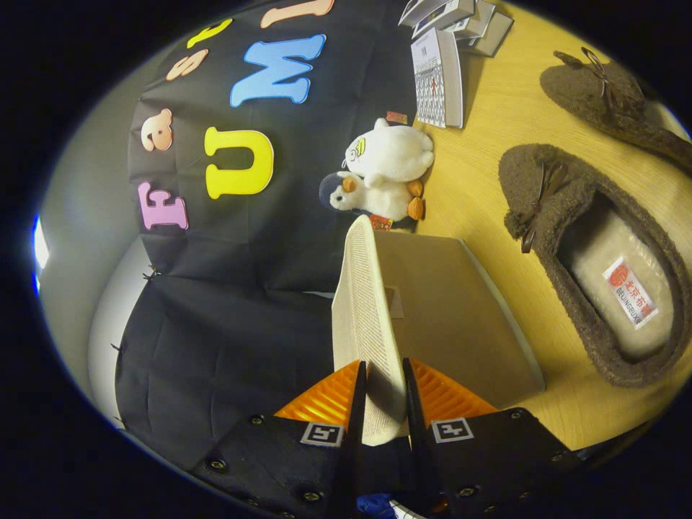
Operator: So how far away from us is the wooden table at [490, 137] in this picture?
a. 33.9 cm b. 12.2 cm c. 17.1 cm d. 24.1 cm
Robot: d
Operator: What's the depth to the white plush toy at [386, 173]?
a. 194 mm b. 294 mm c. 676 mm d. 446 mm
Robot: d
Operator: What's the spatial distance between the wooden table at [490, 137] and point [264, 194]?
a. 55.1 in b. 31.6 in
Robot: b
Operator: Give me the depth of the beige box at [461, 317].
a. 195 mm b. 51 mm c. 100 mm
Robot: a
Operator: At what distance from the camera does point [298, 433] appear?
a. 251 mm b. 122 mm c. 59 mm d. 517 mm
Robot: c
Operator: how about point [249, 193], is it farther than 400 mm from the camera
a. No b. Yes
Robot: b
